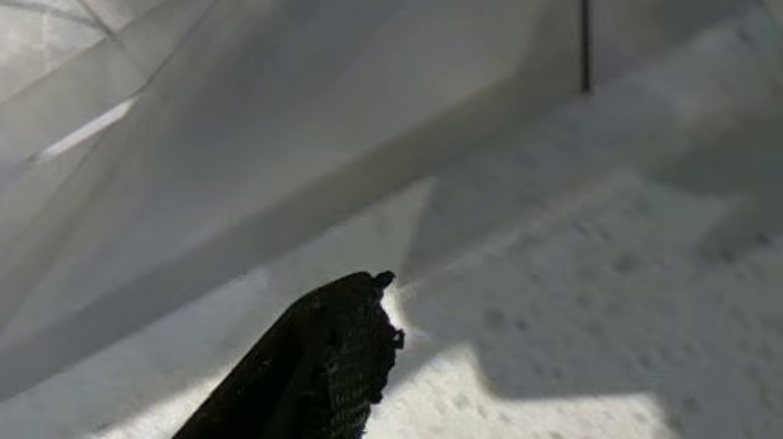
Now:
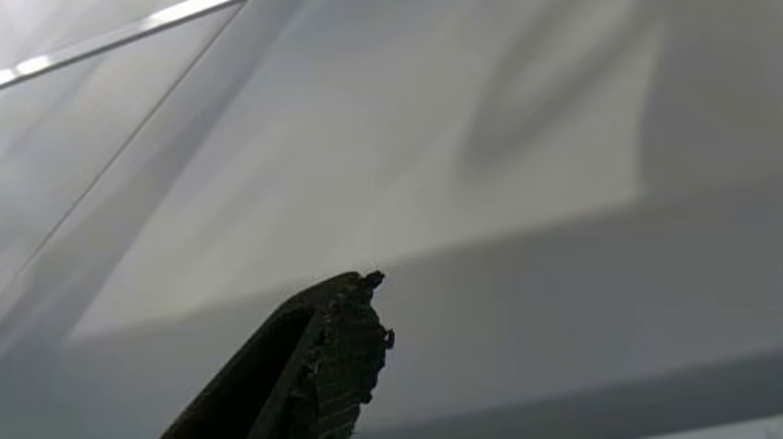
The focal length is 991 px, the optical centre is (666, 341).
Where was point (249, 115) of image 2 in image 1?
[121, 189]
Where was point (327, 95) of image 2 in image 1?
[185, 156]
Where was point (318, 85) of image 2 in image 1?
[177, 153]
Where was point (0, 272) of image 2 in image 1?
out of view
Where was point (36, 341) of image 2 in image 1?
out of view
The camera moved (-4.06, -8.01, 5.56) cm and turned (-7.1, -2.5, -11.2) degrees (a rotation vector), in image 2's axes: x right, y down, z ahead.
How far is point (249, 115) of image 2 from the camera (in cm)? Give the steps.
Same point in image 1: (121, 189)
Lens distortion: small
Corrected for the turn = (121, 189) rotated by (7.1, 2.5, 11.2) degrees = (211, -36)
Disparity in y = -36 - 115 = -151 px
Pixels from centre = -36 - 341 = -377 px
Depth = (focal length · move down - pixels from centre · move ahead) / disparity = (991 · (-8.01) - (-377) · 5.56) / (-151) = (-7937.91 - (-2096.12)) / (-151) = -5841.79 / (-151) = 38.7 cm
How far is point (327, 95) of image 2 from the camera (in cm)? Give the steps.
Same point in image 1: (185, 156)
Lens distortion: small
Corrected for the turn = (185, 156) rotated by (7.1, 2.5, 11.2) degrees = (278, -58)
Disparity in y = -58 - 95 = -153 px
Pixels from centre = -58 - 341 = -399 px
Depth = (focal length · move down - pixels from centre · move ahead) / disparity = (991 · (-8.01) - (-399) · 5.56) / (-153) = (-7937.91 - (-2218.44)) / (-153) = -5719.47 / (-153) = 37.4 cm
